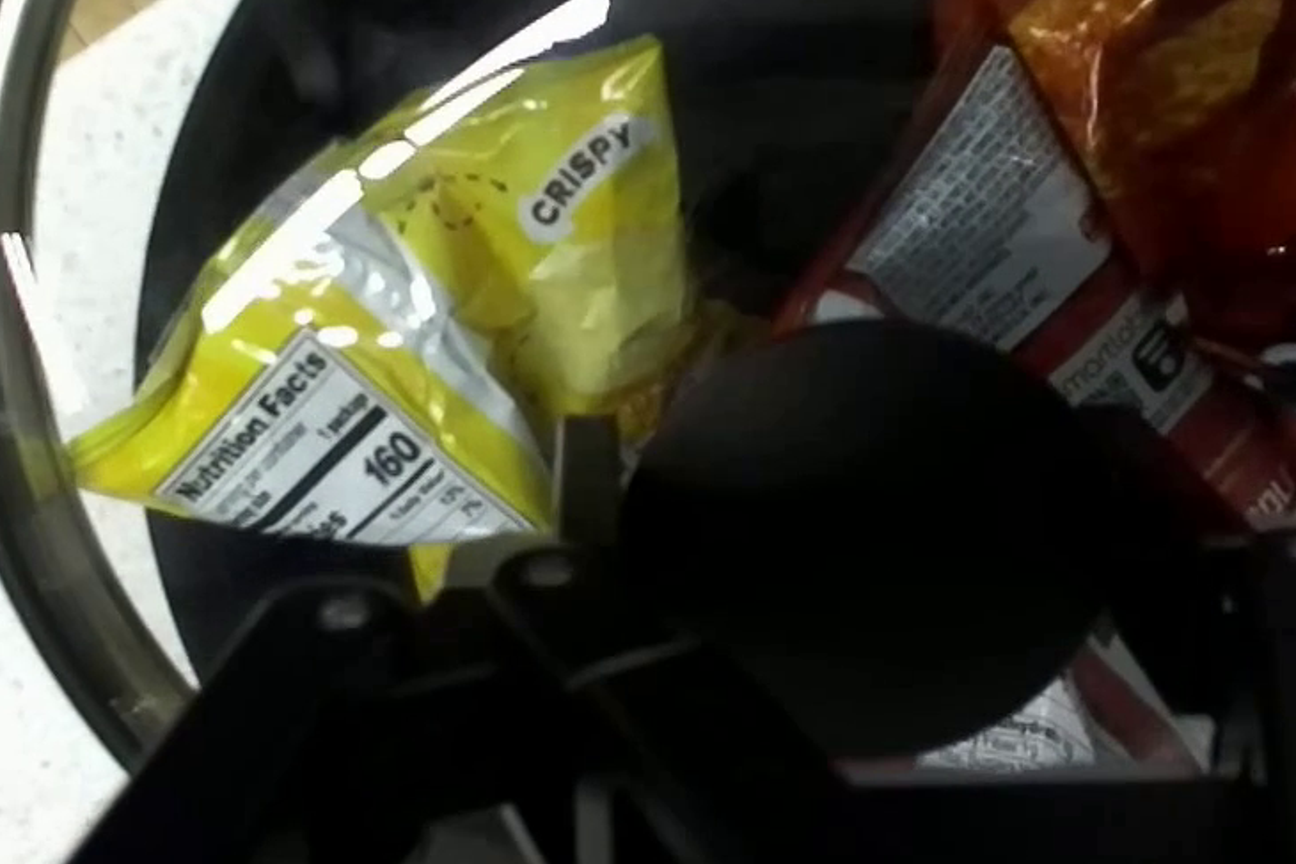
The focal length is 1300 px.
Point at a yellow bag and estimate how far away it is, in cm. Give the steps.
Position in the image: (437, 302)
Edge pixels: (156, 358), (685, 267)
Span in pixels = sqrt((685 - 156)**2 + (358 - 267)**2) = 537 px
True span ~ 8.6 cm
Distance from the camera = focal length * true span / span in pixels = 1300 * 8.6 / 537 = 20.8 cm
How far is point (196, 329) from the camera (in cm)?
20.4
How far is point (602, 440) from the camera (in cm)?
15.6
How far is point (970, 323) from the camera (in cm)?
21.9
